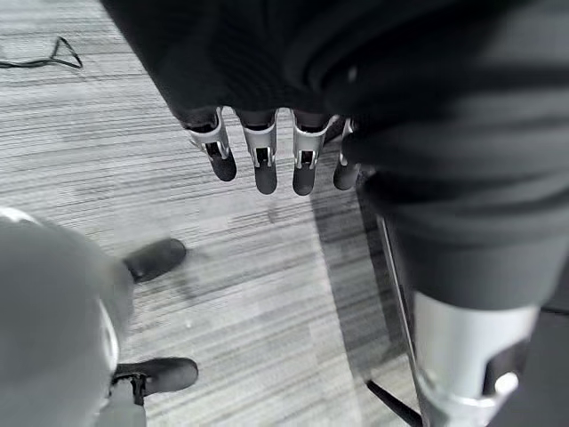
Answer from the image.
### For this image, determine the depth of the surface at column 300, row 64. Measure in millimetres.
Roughly 64 millimeters

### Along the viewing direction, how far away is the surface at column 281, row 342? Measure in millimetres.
Roughly 656 millimeters

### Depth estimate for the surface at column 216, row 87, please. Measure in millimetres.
Roughly 75 millimeters

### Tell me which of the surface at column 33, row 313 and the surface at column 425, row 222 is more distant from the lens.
The surface at column 33, row 313

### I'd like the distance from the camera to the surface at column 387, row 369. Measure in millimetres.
Roughly 765 millimeters

